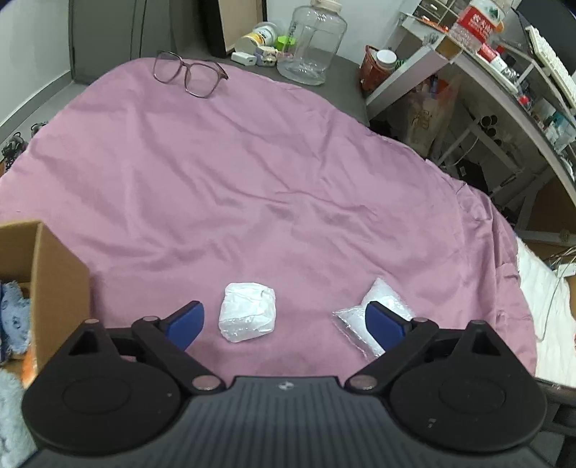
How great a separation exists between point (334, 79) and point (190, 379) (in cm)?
70.2

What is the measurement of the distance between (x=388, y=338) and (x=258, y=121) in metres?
0.32

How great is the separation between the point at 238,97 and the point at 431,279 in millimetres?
359

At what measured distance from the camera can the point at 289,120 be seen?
1.176 ft

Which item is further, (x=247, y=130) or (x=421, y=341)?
(x=247, y=130)

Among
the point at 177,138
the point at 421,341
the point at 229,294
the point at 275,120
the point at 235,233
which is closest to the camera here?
the point at 421,341

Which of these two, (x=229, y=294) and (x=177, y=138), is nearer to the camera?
(x=229, y=294)

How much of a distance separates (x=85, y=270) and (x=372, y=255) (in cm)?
27.5

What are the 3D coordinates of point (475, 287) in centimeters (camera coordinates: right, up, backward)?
(28.2, -7.1, -32.2)

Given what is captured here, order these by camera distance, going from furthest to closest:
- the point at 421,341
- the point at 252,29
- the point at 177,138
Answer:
the point at 252,29 > the point at 177,138 > the point at 421,341

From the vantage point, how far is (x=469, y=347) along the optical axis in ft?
0.22

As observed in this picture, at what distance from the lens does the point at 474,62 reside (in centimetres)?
29.3

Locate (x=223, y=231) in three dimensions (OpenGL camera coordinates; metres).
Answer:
(-0.058, 0.008, -0.248)

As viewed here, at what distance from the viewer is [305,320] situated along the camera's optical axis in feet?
0.74

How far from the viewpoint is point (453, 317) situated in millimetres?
276

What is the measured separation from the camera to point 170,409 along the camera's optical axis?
47 millimetres

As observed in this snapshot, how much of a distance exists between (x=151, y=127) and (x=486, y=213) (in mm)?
573

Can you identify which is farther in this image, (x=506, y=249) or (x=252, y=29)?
(x=252, y=29)

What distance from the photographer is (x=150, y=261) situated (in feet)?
0.69

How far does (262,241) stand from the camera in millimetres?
256

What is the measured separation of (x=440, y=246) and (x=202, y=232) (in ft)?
1.00

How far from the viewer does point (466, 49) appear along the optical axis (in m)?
0.28

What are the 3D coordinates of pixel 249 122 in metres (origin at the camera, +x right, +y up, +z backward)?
(-0.048, 0.155, -0.330)
